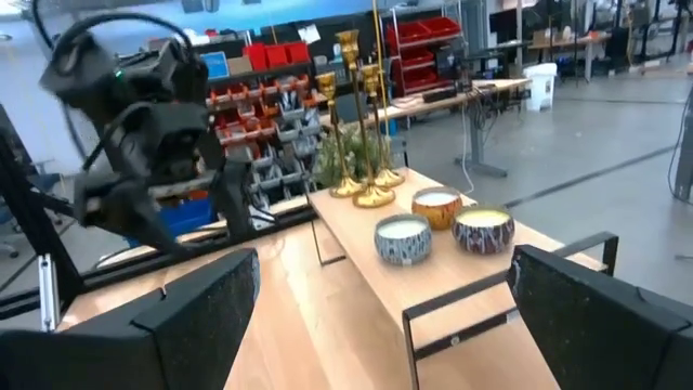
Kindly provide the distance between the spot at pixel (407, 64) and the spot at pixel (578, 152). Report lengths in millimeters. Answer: 2846 mm.
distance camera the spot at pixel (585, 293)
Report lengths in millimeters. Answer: 74 mm.
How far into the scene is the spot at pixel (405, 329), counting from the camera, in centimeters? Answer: 26.7 cm.
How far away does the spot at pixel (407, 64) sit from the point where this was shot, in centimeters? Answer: 529.7 cm.
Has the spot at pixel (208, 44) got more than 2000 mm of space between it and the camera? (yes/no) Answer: Yes.
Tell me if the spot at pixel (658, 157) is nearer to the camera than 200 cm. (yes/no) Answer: No.
